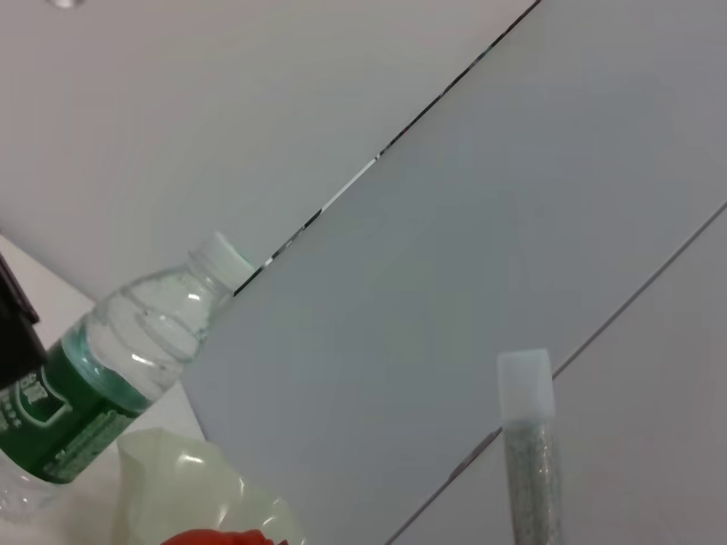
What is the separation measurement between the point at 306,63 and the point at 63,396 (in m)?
0.527

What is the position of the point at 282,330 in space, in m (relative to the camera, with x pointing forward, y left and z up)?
(0.741, 0.096, -0.061)

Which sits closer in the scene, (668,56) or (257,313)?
(668,56)

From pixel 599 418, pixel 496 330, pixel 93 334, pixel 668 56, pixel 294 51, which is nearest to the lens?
pixel 93 334

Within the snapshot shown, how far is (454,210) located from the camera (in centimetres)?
70.6

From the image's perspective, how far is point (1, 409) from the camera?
34.9 cm

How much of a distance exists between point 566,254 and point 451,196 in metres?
0.169

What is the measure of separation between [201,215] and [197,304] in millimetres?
438

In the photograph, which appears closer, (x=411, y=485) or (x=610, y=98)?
(x=411, y=485)

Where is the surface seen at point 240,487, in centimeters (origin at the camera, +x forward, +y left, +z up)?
(50.6, 9.6, -15.6)

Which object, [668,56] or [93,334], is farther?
[668,56]

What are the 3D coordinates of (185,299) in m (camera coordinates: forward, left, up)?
(0.363, 0.098, -0.013)

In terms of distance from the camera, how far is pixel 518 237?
0.632 meters

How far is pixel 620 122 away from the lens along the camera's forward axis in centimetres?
65.1

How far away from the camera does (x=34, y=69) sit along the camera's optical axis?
2.201 ft

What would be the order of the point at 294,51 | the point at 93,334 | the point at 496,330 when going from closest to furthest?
the point at 93,334
the point at 496,330
the point at 294,51

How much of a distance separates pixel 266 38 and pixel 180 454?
46.6 cm

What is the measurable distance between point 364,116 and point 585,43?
0.846 ft

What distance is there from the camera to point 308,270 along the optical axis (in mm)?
783

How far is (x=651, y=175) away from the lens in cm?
59.1

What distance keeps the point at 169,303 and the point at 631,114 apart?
1.583 ft

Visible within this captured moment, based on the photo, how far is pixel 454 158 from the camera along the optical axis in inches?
29.89

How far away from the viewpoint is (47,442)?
34.3 cm
